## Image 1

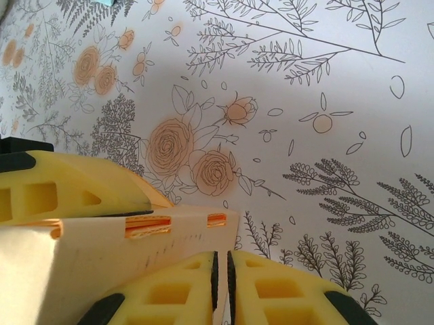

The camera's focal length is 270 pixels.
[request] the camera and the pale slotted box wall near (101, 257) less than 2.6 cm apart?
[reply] nope
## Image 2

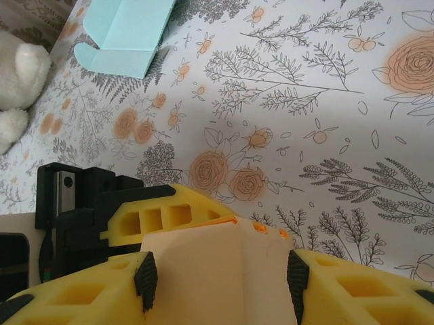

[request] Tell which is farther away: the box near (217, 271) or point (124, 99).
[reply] point (124, 99)
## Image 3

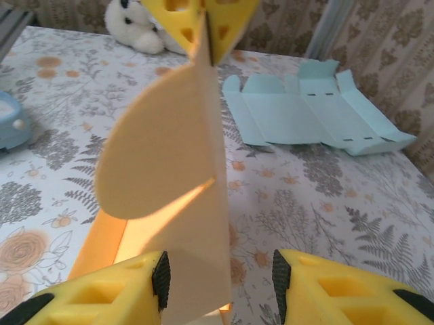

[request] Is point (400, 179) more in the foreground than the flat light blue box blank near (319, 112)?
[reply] yep
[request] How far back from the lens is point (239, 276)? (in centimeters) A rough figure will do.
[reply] 27 cm
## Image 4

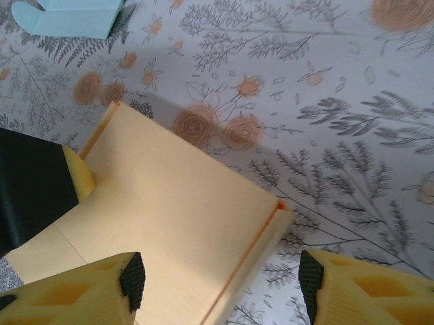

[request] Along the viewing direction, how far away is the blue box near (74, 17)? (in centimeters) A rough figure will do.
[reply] 33 cm
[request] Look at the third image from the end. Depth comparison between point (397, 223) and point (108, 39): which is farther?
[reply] point (108, 39)
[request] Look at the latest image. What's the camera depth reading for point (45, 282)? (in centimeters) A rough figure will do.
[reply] 7 cm
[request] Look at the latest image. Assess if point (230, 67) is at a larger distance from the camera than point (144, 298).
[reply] yep
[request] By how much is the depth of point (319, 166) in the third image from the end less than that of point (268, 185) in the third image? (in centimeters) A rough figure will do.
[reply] 19 cm
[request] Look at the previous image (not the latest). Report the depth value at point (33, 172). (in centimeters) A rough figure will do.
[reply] 31 cm
